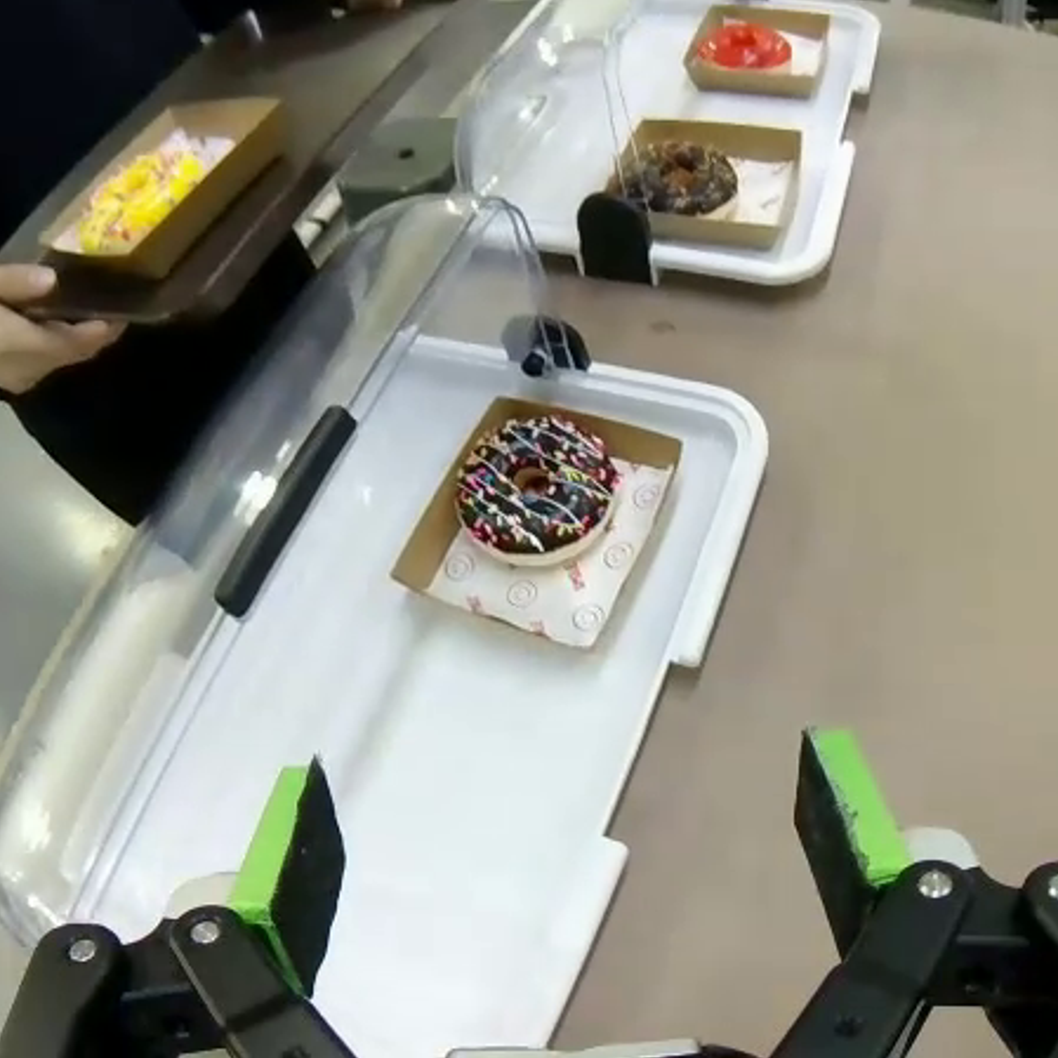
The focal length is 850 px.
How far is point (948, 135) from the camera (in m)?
0.663
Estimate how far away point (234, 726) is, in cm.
48.2
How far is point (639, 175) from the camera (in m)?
0.641
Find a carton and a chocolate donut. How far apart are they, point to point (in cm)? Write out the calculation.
Carton: pixel (811, 24), depth ~ 75.8 cm
Chocolate donut: pixel (538, 481), depth ~ 49.6 cm
Gap across the image ~ 56.0 cm
Depth gap = 75.8 - 49.6 = 26.2 cm
Straight-line distance = sqrt(gap across the image**2 + depth gap**2) = sqrt(56.0**2 + 26.2**2) = 61.8 cm
